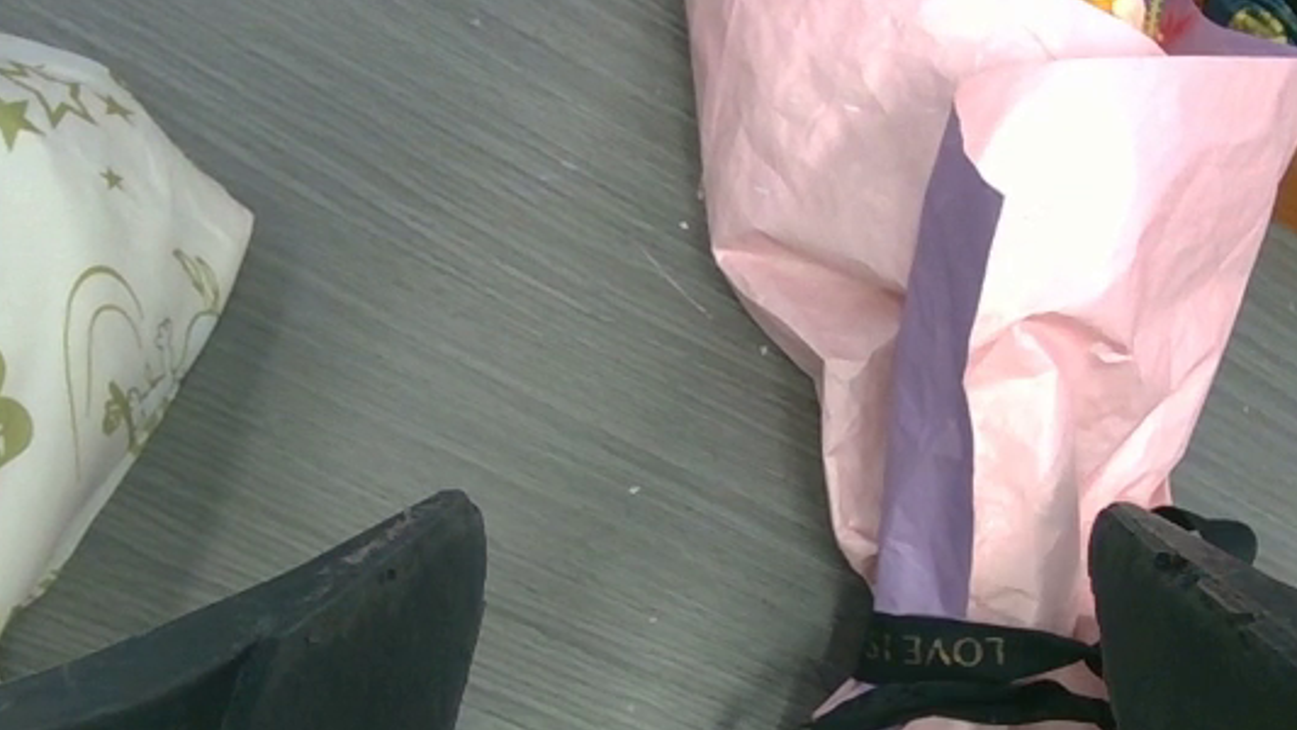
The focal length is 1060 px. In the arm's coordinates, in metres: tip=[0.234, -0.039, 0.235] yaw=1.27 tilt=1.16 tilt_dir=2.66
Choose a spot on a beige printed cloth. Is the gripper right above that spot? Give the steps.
Beige printed cloth: pixel (8, 242)
Where the gripper would land: (536, 607)
Offset right in the picture ≈ -0.142 m
Offset up in the picture ≈ 0.079 m
Picture right, in the arm's axes = (cos(yaw), sin(yaw)) = (cos(1.27), sin(1.27)) = (0.296, 0.955)
Picture up, in the arm's axes = (-sin(yaw), cos(yaw)) = (-0.955, 0.296)
Move = offset right × picture right + offset up × picture up = -0.142 × (0.296, 0.955) + 0.079 × (-0.955, 0.296) = (-0.117, -0.112) m
Goal = tip + move = (0.234, -0.039) + (-0.117, -0.112) = (0.117, -0.151) m
Length of the move = √((-0.117)² + (-0.112)²) = 0.162 m
Lined up (within 0.02 m)? 0.162 ≥ 0.02, so no
